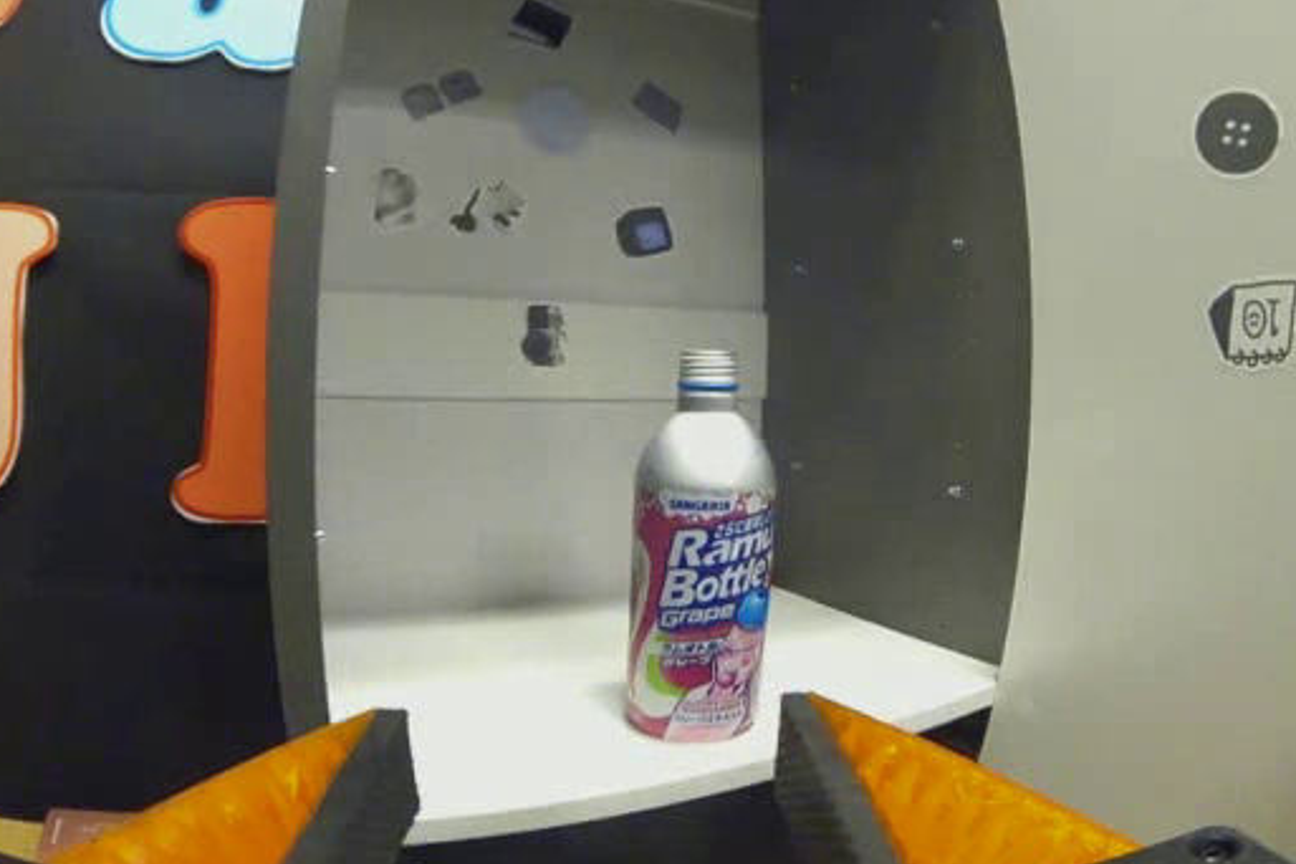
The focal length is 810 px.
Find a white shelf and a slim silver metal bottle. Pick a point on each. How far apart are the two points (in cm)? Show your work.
White shelf: pixel (514, 706), depth ≈ 38.3 cm
Slim silver metal bottle: pixel (701, 554), depth ≈ 32.7 cm
Gap in the image plane ≈ 14.2 cm
Depth gap = 38.3 − 32.7 = 5.6 cm
Total distance = √(gap in the image plane² + depth gap²) = √(14.2² + 5.6²) = 15.3 cm
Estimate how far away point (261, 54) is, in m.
0.673
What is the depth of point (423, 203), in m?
0.543
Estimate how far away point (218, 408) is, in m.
0.657
